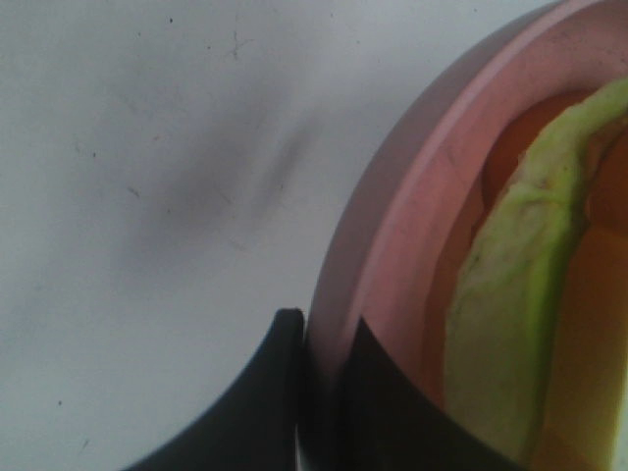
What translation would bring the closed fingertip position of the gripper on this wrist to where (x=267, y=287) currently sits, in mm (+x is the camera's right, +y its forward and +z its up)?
(-26, 147, -7)

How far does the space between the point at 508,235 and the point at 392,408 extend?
0.080m

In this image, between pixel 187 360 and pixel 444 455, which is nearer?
pixel 444 455

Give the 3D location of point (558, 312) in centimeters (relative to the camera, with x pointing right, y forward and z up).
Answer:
(6.8, 13.8, -2.7)

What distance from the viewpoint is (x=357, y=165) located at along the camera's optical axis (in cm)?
28.9

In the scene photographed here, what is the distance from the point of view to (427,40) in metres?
0.303

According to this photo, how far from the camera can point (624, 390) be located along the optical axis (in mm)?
119

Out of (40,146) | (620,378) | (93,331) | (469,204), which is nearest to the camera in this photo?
(620,378)

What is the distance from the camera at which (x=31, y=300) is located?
20.7cm

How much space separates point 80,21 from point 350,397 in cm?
19.2

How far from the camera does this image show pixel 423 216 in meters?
0.138

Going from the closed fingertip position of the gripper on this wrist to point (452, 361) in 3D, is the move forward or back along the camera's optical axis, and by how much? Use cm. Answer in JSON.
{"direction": "forward", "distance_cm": 2.3}

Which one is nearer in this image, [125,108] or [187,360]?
[125,108]

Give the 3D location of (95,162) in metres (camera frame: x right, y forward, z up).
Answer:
(-0.094, 0.213, 0.023)

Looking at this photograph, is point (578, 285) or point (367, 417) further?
point (578, 285)

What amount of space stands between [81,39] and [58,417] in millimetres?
163

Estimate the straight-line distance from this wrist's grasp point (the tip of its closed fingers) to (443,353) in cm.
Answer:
4.5

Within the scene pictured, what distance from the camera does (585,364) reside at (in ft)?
0.424

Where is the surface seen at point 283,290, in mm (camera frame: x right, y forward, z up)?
(-17, 273, -41)

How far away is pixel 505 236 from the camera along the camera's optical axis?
0.454ft

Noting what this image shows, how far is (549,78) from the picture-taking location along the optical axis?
0.141 m

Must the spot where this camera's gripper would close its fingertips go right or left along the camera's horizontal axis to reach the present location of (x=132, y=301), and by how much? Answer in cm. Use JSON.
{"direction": "left", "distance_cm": 8.4}

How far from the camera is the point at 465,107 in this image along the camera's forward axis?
100 mm

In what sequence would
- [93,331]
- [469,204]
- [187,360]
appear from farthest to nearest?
1. [187,360]
2. [93,331]
3. [469,204]

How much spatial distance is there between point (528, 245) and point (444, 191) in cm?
2.8

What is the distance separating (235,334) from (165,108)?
0.121m

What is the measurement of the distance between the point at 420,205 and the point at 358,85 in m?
0.161
